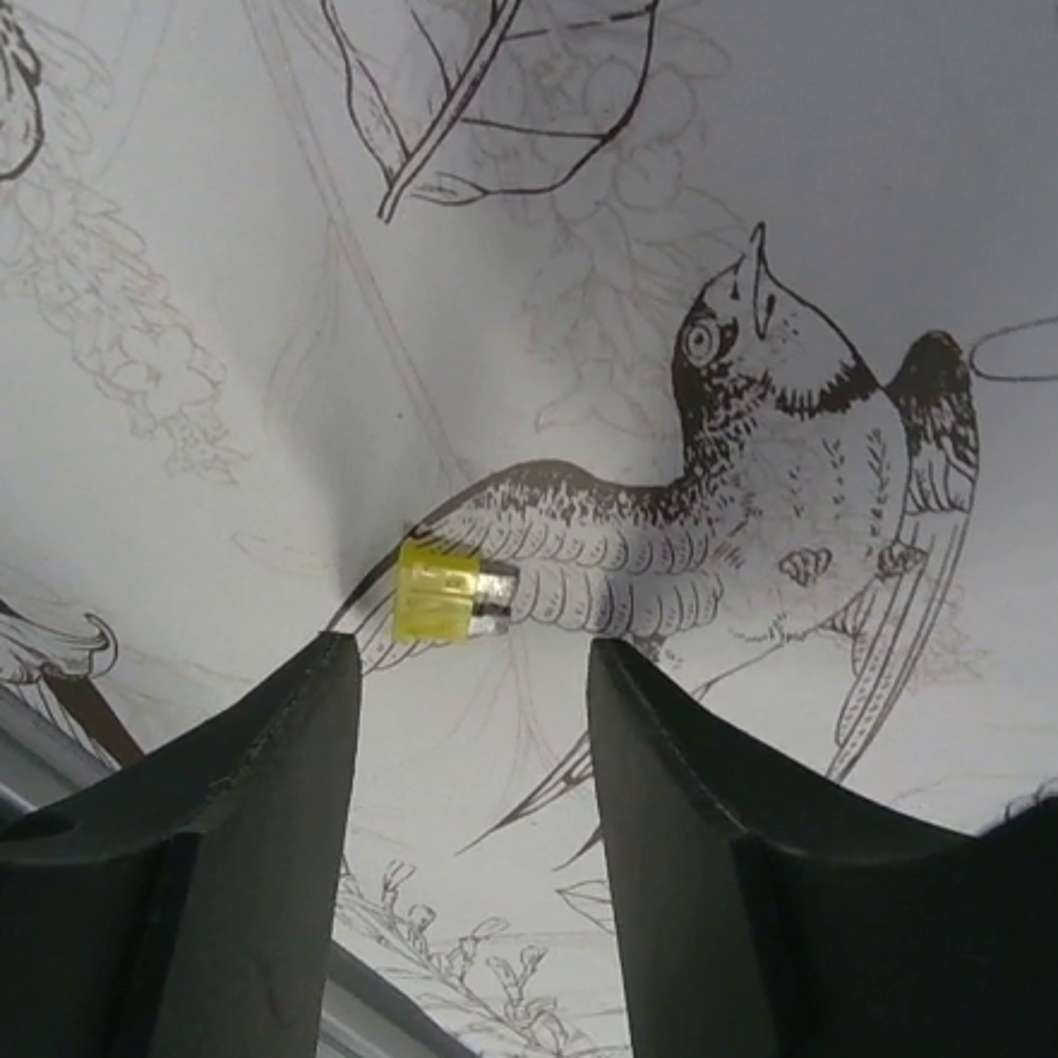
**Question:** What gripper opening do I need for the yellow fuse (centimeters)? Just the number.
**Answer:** 1.8

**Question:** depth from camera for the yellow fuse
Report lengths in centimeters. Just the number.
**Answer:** 14.7

